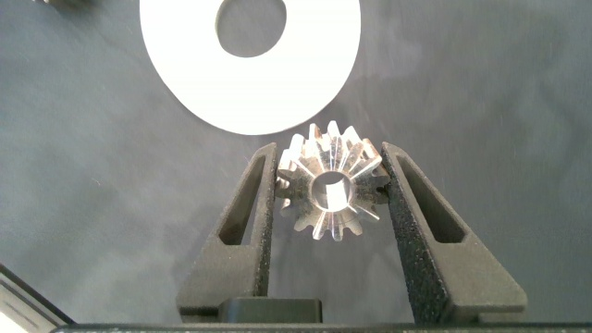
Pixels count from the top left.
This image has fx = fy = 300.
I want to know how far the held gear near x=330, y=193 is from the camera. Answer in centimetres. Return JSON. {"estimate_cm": 11.3}
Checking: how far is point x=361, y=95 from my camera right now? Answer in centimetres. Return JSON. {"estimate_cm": 19.7}
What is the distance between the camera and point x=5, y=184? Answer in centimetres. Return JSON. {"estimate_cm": 22.5}
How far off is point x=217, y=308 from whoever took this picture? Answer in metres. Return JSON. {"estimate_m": 0.062}
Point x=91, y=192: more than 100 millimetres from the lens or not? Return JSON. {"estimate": true}
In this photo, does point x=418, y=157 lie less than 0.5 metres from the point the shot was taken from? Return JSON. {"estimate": true}
